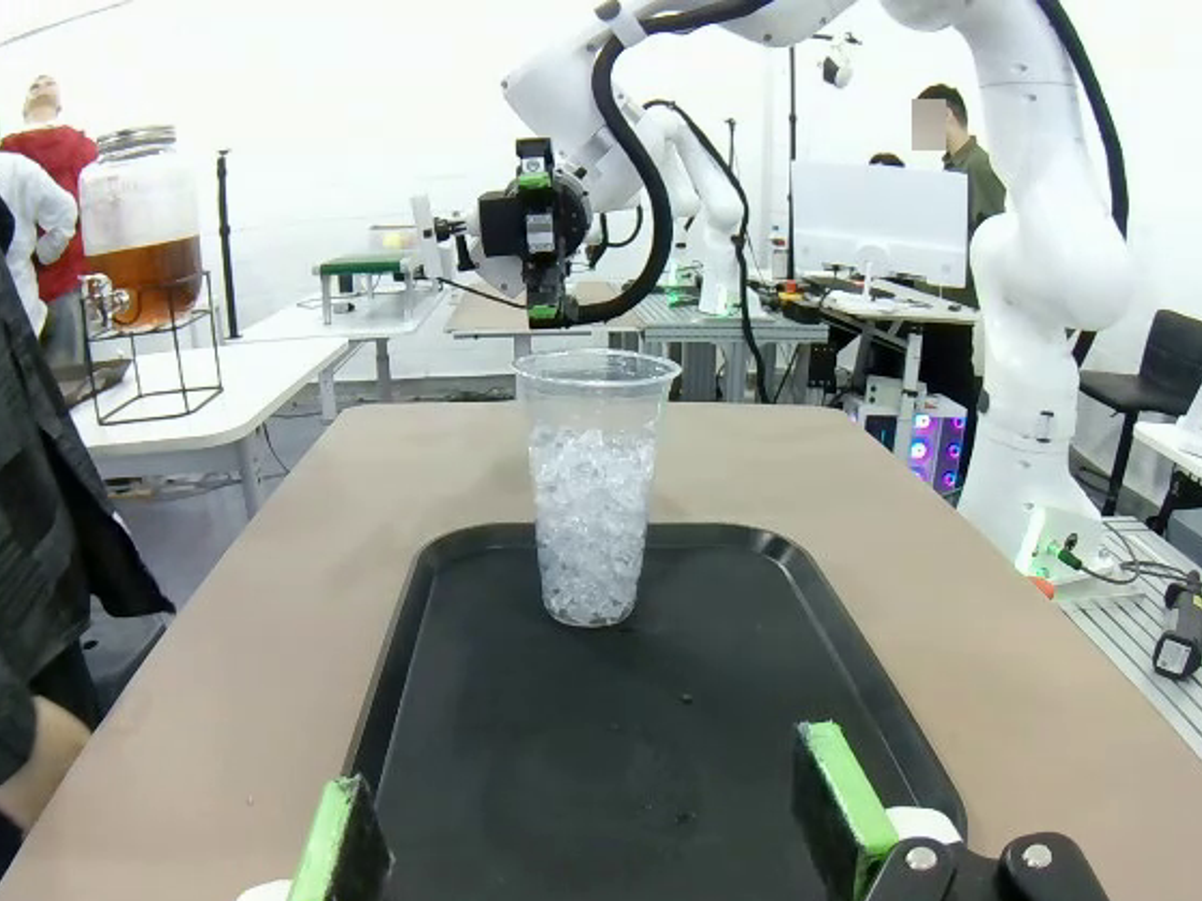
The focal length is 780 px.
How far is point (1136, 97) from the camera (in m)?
2.23
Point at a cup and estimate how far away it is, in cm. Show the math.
Position in the image: (592, 519)
Edge pixels: (597, 349), (597, 626)
Size in pixels = 626 - 349 = 277 px
Real size ~ 16.3 cm
Depth = focal length * real size / size in pixels = 780 * 16.3 / 277 = 45.9 cm
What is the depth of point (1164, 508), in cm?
219.0
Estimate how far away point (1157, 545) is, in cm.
84.0
